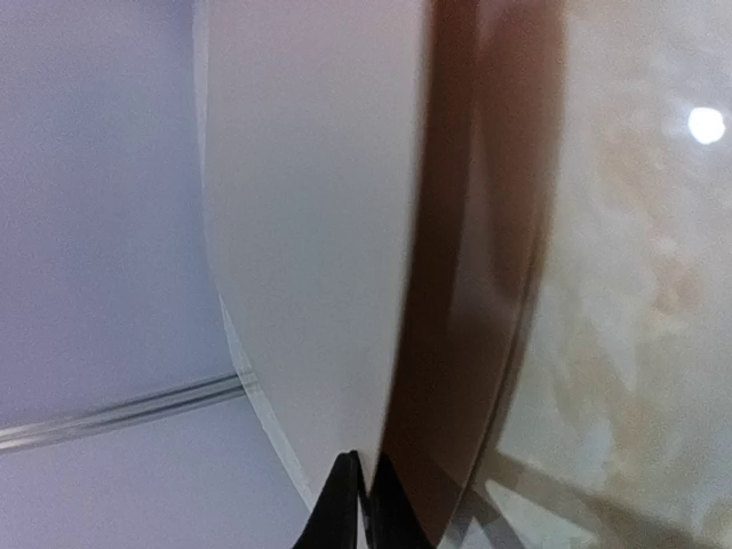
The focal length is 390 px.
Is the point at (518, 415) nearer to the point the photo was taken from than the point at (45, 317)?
Yes.
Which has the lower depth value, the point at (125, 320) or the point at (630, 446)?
point at (630, 446)
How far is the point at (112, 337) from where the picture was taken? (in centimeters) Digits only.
46.7
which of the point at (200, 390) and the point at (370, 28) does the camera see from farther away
point at (200, 390)
